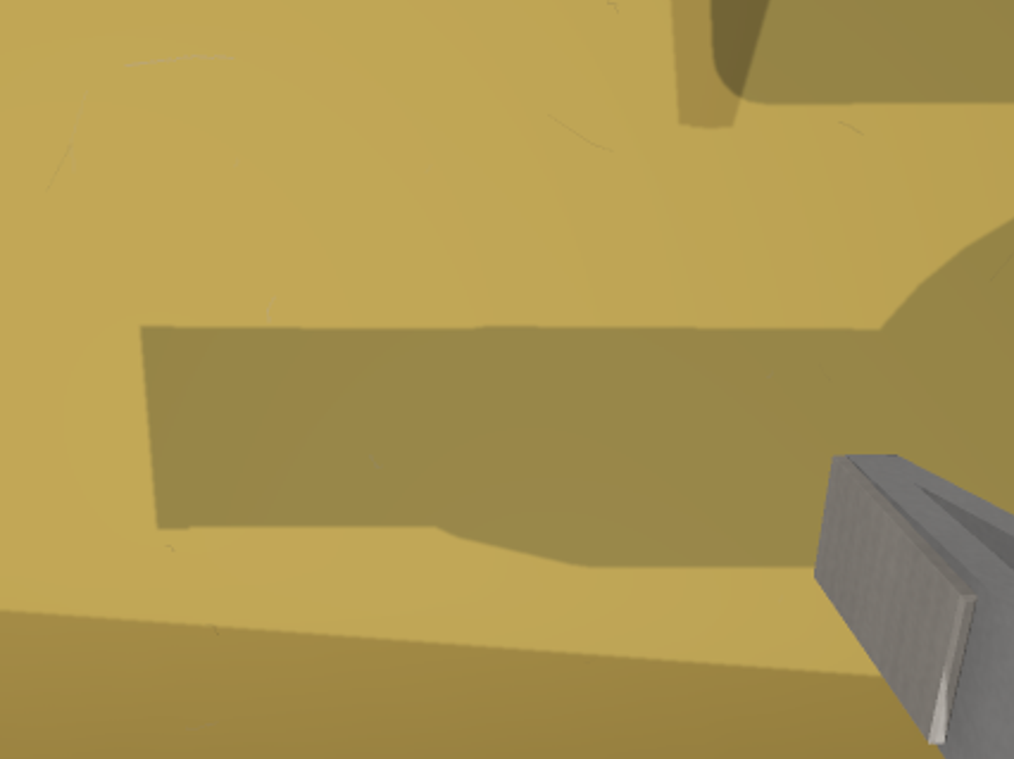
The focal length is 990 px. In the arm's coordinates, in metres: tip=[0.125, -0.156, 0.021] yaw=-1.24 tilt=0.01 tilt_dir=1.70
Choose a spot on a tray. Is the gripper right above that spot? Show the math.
Tray: pixel (429, 303)
Where the gripper would land: (407, 363)
Offset right in the image ~ 0.003 m
Offset up in the image ~ 0.009 m
Image right, in the arm's axes = (cos(yaw), sin(yaw)) = (cos(-1.24), sin(-1.24)) = (0.325, -0.946)
Image up, in the arm's axes = (-sin(yaw), cos(yaw)) = (0.946, 0.325)
Move = offset right * image right + offset up * image up = 0.003 * (0.325, -0.946) + 0.009 * (0.946, 0.325) = (0.009, 0.000) m
Goal = tip + move = (0.125, -0.156) + (0.009, 0.000) = (0.134, -0.156) m
Distance to move = sqrt(0.009**2 + 0.000**2) = 0.009 m
Lined up (within 0.02 m)? 0.009 < 0.02, so yes
